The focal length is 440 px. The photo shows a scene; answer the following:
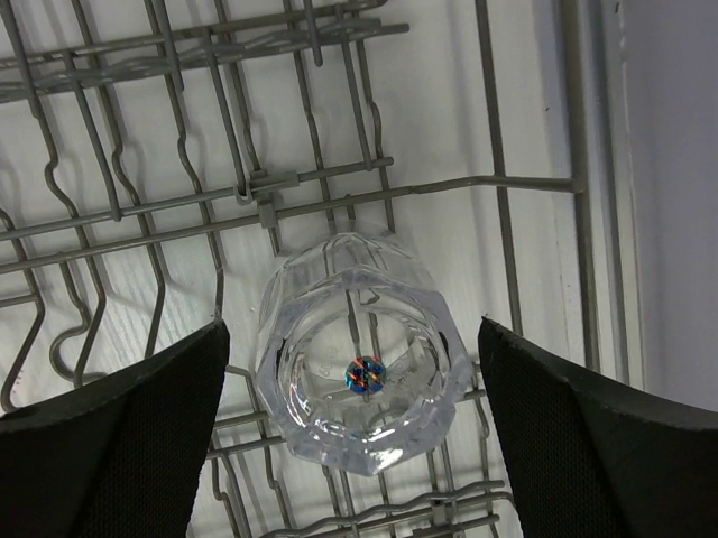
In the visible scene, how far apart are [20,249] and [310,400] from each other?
164mm

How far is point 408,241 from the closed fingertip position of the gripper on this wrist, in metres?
0.084

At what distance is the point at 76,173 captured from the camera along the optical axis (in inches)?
7.78

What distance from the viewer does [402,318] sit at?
0.131 metres

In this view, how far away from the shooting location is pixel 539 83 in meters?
0.210

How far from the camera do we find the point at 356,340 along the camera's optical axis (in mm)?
228

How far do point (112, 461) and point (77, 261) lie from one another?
160 mm

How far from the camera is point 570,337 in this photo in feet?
0.794

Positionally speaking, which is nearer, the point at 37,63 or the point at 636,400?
the point at 636,400

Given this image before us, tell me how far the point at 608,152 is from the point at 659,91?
0.038 meters

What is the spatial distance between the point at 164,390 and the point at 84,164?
0.147 metres

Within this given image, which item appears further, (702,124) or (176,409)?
(702,124)

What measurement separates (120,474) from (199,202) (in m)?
0.145

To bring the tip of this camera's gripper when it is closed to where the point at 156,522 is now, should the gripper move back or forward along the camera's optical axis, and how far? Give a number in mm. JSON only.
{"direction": "back", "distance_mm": 54}

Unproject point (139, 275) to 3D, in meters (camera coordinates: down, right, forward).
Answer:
(0.002, -0.105, 0.211)

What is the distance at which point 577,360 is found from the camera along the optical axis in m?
0.246

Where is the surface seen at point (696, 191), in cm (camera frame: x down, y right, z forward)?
(-4.1, 17.7, 22.6)

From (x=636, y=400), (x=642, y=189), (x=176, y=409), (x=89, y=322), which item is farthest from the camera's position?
(x=642, y=189)

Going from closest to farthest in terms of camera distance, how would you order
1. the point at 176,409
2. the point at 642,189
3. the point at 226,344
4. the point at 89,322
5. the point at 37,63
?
the point at 176,409 < the point at 226,344 < the point at 37,63 < the point at 89,322 < the point at 642,189

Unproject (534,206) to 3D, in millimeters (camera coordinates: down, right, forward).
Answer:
(-32, 91, 223)

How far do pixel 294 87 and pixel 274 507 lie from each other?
223mm

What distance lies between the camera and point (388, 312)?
0.428ft

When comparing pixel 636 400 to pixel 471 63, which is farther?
pixel 471 63

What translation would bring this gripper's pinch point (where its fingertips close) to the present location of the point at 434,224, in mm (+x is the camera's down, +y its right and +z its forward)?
(-44, 41, 71)

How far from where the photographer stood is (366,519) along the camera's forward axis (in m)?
0.254

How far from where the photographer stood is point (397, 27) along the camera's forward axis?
0.642 feet

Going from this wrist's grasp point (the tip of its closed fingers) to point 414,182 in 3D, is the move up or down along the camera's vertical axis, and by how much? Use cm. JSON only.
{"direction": "up", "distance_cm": 6.4}
